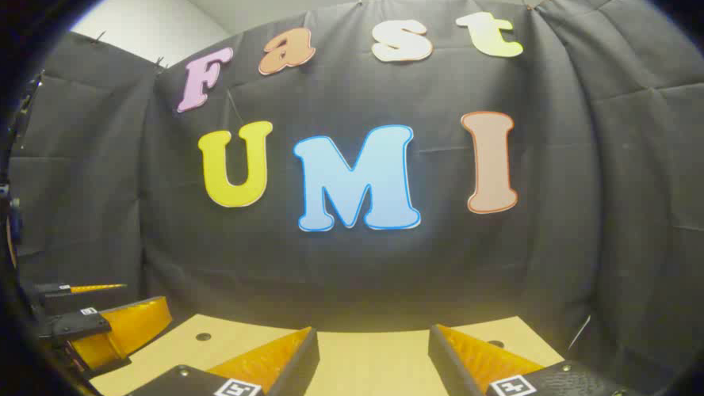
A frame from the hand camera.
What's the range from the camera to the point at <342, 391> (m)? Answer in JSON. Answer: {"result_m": 0.381}
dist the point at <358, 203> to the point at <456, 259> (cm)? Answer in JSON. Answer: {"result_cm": 29.2}
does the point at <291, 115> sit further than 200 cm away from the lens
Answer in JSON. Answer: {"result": false}
